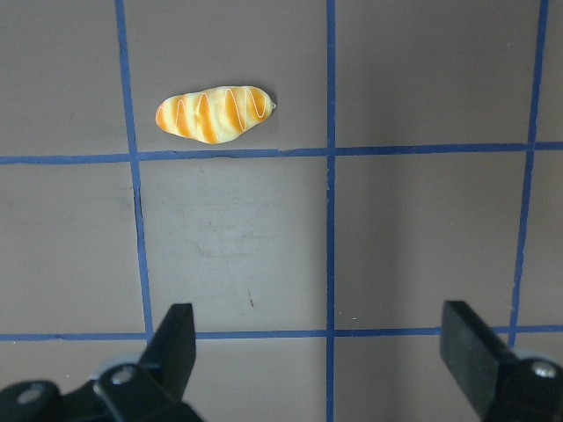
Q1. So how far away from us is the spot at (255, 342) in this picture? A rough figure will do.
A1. approximately 54 centimeters

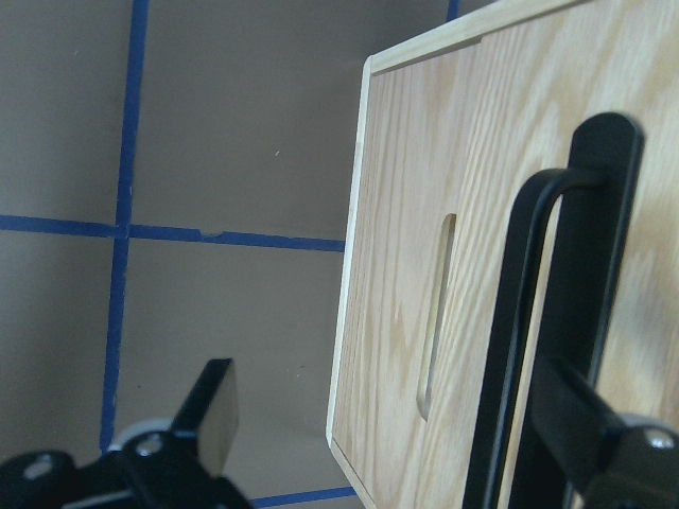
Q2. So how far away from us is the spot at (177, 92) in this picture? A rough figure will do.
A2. approximately 35 centimeters

